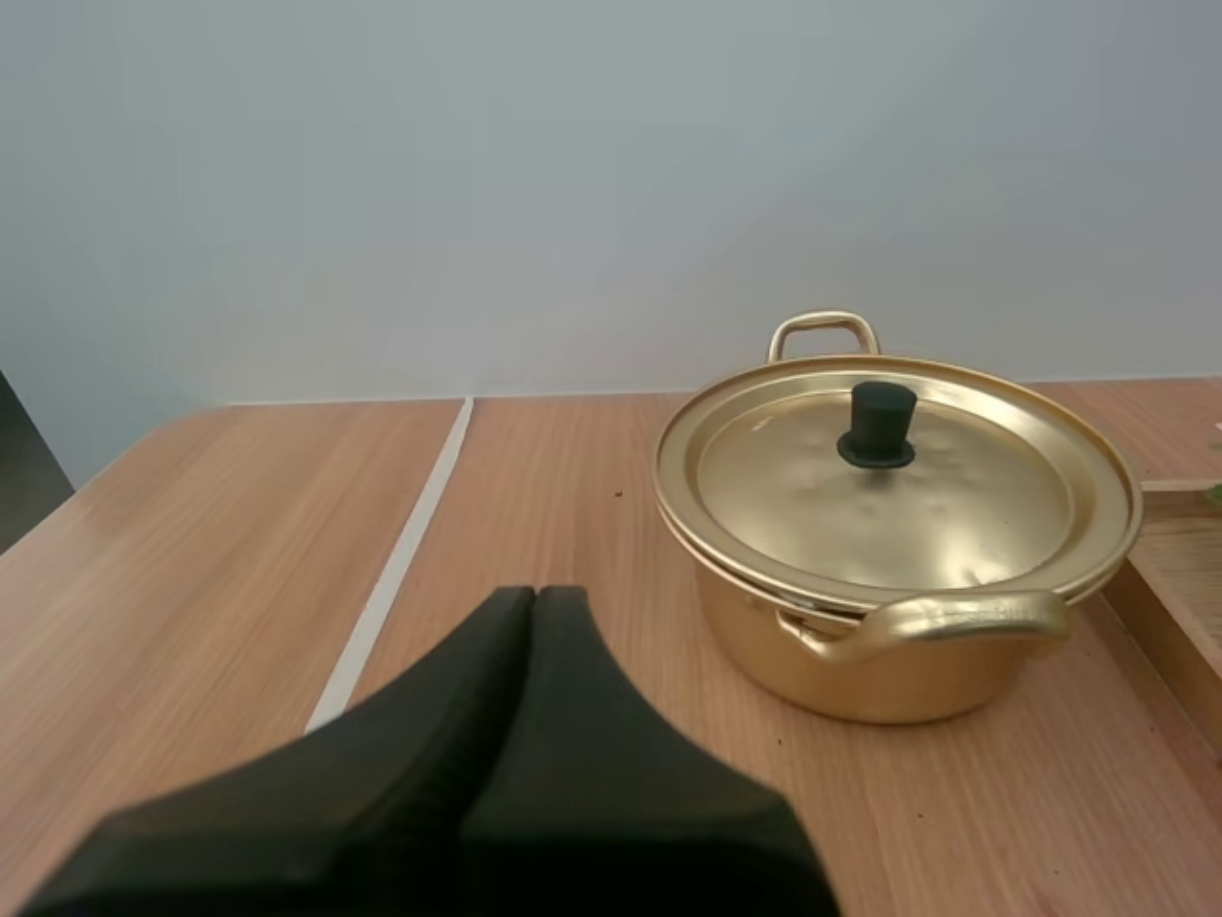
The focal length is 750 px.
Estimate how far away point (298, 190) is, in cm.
44.3
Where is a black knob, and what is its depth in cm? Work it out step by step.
Location: (877, 421)
Edge pixels: (874, 469), (879, 381)
Span in the image = sqrt((879 - 874)**2 + (469 - 381)**2) = 88 px
True span ~ 3.2 cm
Distance from the camera = focal length * true span / span in the image = 750 * 3.2 / 88 = 27.3 cm
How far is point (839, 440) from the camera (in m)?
0.284
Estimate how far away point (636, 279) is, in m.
0.462
